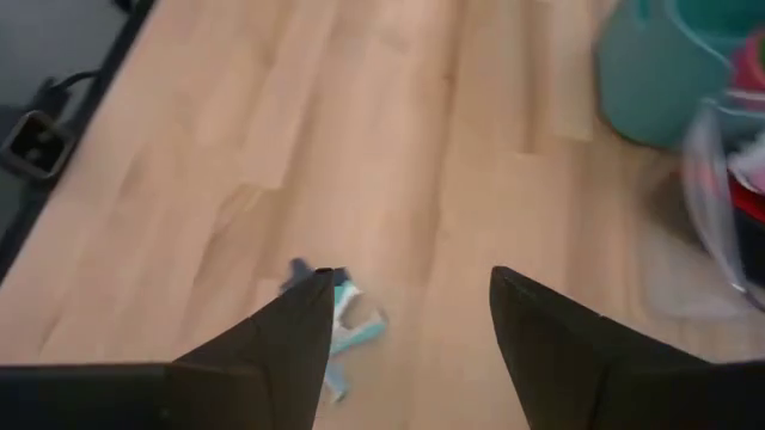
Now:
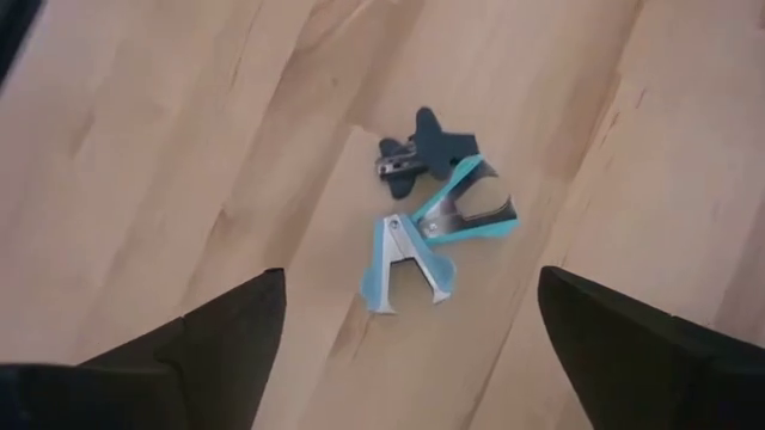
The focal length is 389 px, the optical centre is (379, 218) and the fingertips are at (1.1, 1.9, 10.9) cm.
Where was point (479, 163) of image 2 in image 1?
[354, 286]
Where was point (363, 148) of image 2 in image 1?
[269, 292]
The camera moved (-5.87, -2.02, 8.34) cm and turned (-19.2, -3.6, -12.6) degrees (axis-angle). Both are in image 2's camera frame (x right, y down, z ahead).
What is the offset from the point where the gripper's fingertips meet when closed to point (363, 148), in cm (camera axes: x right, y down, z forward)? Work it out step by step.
In image 1: (269, 292)
Lens distortion: small
Without the rotation = (269, 292) rotated by (19.2, 3.6, 12.6) degrees = (296, 138)
Parallax in x = 296 - 363 = -67 px
Pixels from centre = 296 - 379 = -83 px
Depth = (focal length * move right - pixels from centre * move ahead) / parallax = (389 * (-5.87) - (-83) * 8.34) / (-67) = (-2283.43 - (-692.22)) / (-67) = -1591.21 / (-67) = 23.7 cm
Right of the camera = (x - centre x) * depth / focal length = (363 - 379) * 23.7 / 389 = -1.0 cm
Down from the camera = (y - centre y) * depth / focal length = (148 - 218) * 23.7 / 389 = -4.3 cm
From the fingertips = (right, down, depth) - fingertips = (-1.0, -4.3, 23.7) - (1.1, 1.9, 10.9) = (-2.1, -6.2, 12.8) cm
If I closed now, would that point be between the fingertips? no
